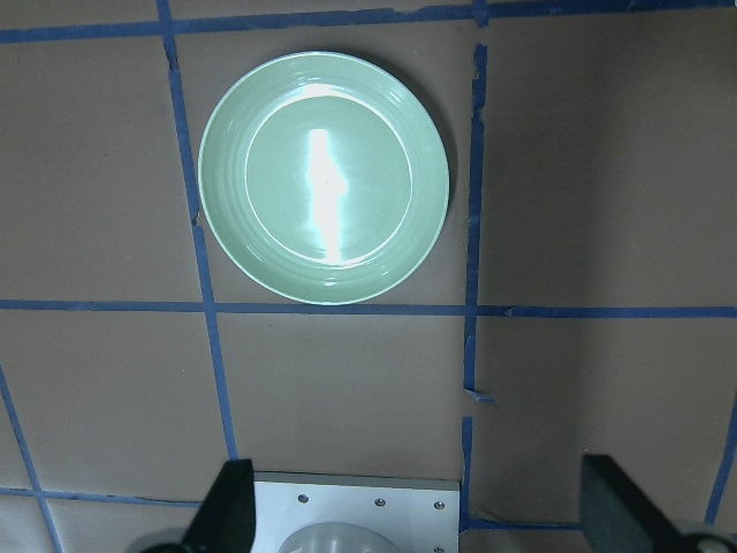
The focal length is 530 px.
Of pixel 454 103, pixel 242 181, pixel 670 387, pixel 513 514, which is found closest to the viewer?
pixel 454 103

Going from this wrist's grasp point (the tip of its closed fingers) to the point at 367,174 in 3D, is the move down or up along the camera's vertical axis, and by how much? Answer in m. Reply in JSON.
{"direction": "up", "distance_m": 0.141}

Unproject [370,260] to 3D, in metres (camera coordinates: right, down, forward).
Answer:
(-0.003, -0.013, 0.464)

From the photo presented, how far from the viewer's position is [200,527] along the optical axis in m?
0.114

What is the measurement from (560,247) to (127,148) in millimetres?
375

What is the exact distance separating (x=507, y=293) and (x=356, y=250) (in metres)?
0.137

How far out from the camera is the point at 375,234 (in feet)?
1.497

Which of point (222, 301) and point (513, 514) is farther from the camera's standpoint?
point (513, 514)

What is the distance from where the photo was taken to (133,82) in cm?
43.2

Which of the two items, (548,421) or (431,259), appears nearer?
(431,259)

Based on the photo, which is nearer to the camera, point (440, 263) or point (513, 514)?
point (440, 263)

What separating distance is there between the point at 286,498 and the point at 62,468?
260mm

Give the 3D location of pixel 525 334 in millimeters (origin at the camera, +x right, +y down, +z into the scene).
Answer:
(136, 53, 477)

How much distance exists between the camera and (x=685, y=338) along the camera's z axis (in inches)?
18.19

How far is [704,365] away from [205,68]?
19.41 inches

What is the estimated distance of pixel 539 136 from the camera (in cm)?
41.5

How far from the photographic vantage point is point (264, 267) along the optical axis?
0.469 meters

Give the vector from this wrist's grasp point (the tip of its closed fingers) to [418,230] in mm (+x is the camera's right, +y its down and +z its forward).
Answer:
(26, -96, 285)

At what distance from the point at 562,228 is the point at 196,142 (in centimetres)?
31.3

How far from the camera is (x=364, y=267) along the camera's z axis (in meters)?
0.466

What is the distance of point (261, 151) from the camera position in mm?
439

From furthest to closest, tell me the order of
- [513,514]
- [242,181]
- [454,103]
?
[513,514]
[242,181]
[454,103]

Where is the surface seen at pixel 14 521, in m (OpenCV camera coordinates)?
(-0.432, 0.296, 0.636)

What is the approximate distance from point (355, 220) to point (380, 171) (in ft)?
0.157

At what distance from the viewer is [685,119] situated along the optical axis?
1.309 feet

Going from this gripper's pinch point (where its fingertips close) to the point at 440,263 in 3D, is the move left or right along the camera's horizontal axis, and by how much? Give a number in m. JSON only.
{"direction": "right", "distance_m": 0.046}

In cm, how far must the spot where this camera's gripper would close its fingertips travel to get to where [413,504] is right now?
41.9
